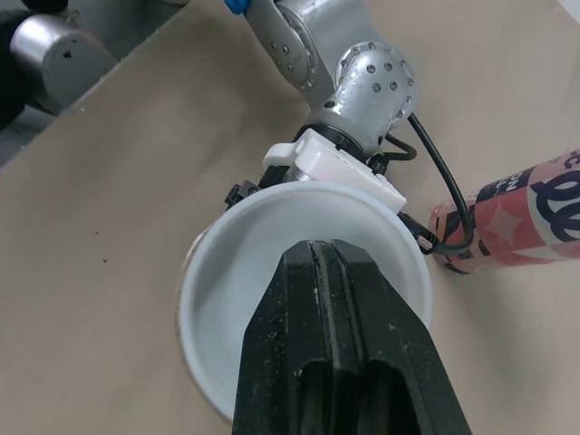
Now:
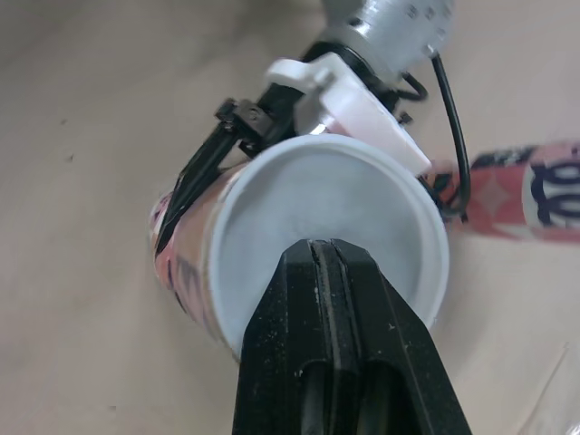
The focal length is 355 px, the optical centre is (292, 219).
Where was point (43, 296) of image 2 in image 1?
[94, 391]
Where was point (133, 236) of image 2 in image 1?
[167, 324]
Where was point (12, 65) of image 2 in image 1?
[59, 199]
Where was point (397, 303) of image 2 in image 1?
on the gripper
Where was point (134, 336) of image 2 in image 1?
[177, 420]
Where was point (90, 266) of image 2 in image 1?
[132, 357]
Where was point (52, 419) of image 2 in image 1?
out of view
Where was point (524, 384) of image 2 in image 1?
out of view
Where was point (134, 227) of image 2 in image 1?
[167, 315]
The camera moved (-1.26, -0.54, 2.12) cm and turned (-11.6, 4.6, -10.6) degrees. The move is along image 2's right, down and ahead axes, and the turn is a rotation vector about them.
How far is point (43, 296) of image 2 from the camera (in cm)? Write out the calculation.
In image 1: (94, 391)
Lens distortion: small
With the camera's turn undone = (94, 391) rotated by (11.6, -4.6, 10.6) degrees = (47, 276)
Disparity in y = 276 - 296 = -20 px
Pixels from centre = 276 - 219 = 57 px
Depth = (focal length * move down - pixels from centre * move ahead) / disparity = (355 * (-0.54) - 57 * 2.12) / (-20) = (-191.7 - 120.84) / (-20) = -312.54 / (-20) = 15.6 cm
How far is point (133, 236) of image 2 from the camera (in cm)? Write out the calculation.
In image 1: (167, 324)
Lens distortion: small
With the camera's turn undone = (167, 324) rotated by (11.6, -4.6, 10.6) degrees = (128, 225)
Disparity in y = 225 - 236 = -11 px
Pixels from centre = 225 - 219 = 6 px
Depth = (focal length * move down - pixels from centre * move ahead) / disparity = (355 * (-0.54) - 6 * 2.12) / (-11) = (-191.7 - 12.72) / (-11) = -204.42 / (-11) = 18.6 cm
